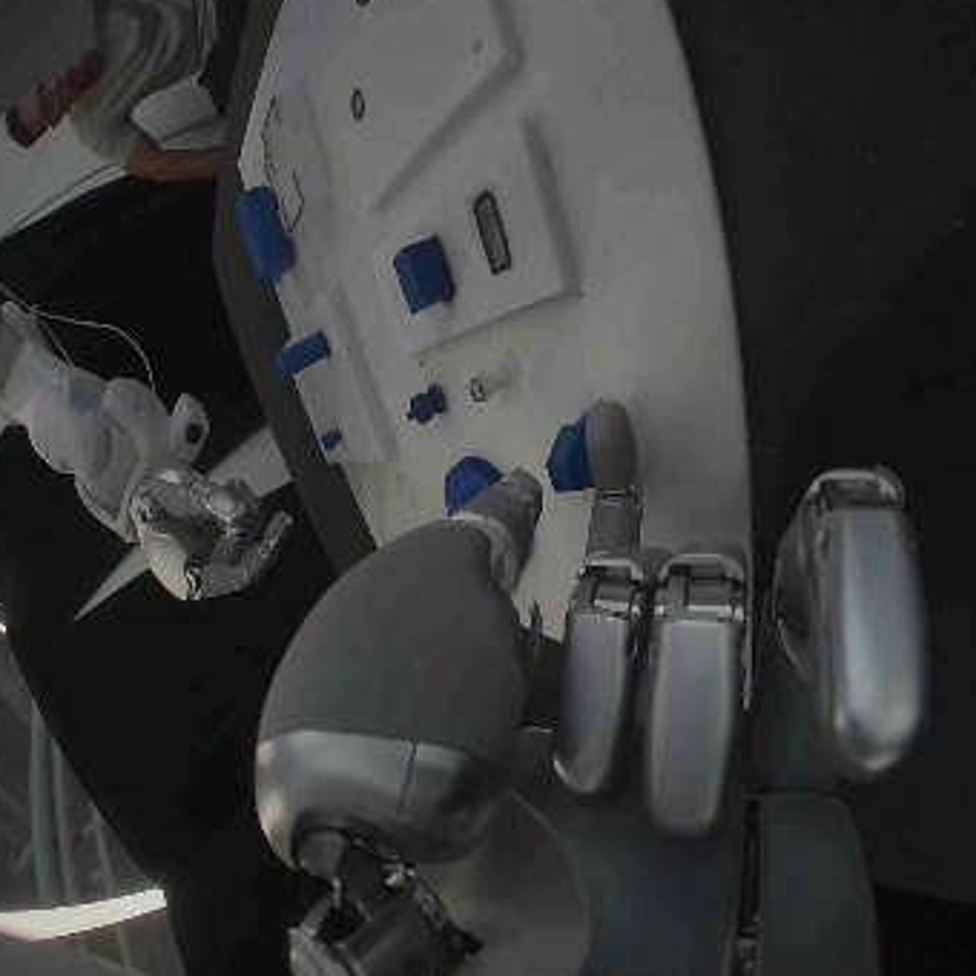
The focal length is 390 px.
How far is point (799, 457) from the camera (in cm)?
10.5
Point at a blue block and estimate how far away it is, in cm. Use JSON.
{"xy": [426, 279], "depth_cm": 14.0}
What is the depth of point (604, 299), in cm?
11.9
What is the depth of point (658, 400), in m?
0.124
